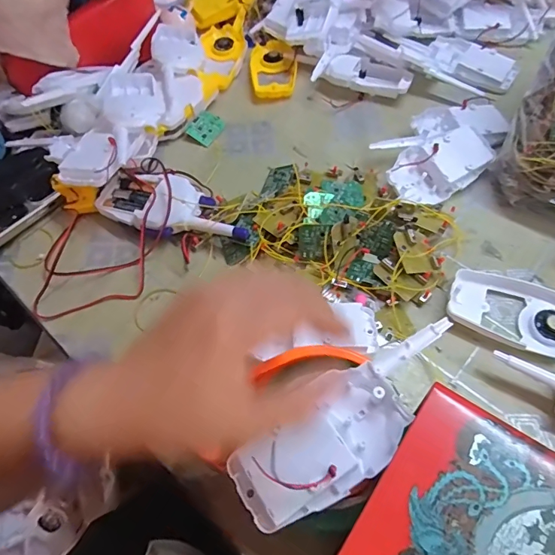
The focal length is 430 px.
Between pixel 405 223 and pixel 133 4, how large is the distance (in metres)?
0.45

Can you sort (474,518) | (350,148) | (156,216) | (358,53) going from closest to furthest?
(474,518) → (156,216) → (350,148) → (358,53)

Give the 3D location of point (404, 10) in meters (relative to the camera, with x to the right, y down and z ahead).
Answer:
(0.160, -0.334, 0.535)

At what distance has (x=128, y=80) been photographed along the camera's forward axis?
0.51 metres

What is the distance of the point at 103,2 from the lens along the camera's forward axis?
0.52 metres

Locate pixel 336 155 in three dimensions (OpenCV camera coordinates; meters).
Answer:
(0.066, -0.137, 0.480)

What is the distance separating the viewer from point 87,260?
1.426 feet

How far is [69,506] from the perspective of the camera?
0.55m

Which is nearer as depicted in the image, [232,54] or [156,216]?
[156,216]

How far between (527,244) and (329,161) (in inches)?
8.57

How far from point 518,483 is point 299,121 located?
16.79 inches

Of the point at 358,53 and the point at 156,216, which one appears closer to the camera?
the point at 156,216

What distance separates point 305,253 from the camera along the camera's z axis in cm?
40.1

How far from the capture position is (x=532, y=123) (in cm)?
38.6

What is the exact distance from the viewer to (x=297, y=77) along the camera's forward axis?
0.54 meters

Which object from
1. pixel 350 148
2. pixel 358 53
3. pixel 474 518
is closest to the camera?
pixel 474 518

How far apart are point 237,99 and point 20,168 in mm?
261

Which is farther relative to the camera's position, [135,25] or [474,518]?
[135,25]

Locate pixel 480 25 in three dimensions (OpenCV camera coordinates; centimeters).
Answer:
(26.5, -33.0, 55.9)

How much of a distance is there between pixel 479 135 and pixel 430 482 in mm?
368

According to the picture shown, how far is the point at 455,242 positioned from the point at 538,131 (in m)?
0.12

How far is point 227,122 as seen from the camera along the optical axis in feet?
1.70

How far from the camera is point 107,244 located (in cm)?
44.3
